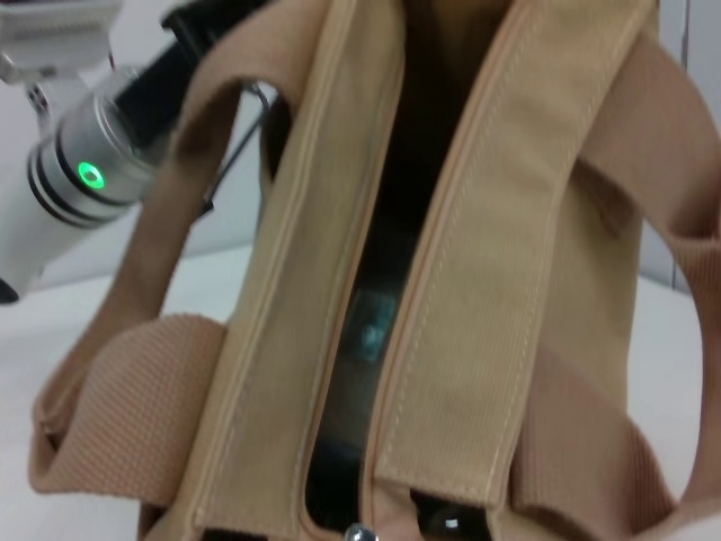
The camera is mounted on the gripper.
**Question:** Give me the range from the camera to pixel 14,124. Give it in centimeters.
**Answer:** 74.4 centimeters

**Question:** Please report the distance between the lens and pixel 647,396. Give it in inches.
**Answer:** 18.3 inches

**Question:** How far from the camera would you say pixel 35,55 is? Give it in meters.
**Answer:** 0.345 meters

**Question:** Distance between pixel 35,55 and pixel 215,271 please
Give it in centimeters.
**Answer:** 46.0 centimeters

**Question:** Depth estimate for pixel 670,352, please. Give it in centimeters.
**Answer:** 51.6 centimeters

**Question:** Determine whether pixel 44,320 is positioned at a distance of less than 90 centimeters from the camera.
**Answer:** Yes

